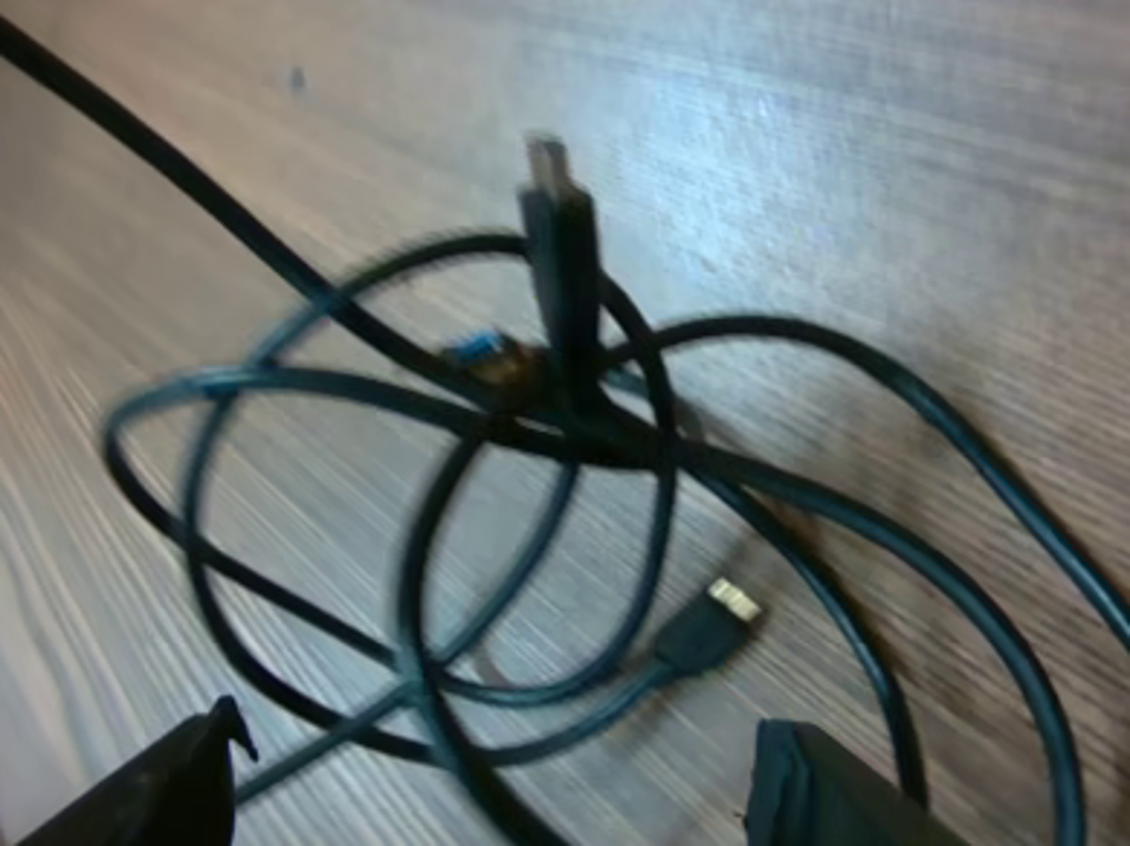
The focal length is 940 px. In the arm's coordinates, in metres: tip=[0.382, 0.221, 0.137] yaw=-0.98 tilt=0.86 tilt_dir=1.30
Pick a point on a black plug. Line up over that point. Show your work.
Black plug: at (705, 630)
Where the gripper would land: (893, 675)
Gap right in the image: about -0.044 m
Gap up in the image: about 0.009 m
Image right, in the arm's axes = (cos(yaw), sin(yaw)) = (cos(-0.98), sin(-0.98)) = (0.557, -0.830)
Image up, in the arm's axes = (-sin(yaw), cos(yaw)) = (0.830, 0.557)
Move = gap right * image right + gap up * image up = -0.044 * (0.557, -0.830) + 0.009 * (0.830, 0.557) = (-0.017, 0.042) m
New position = tip + move = (0.382, 0.221) + (-0.017, 0.042) = (0.365, 0.263) m
Distance to move = sqrt((-0.017)^2 + 0.042^2) = 0.045 m
Already lined up (within 0.02 m)? 0.045 >= 0.02, so no
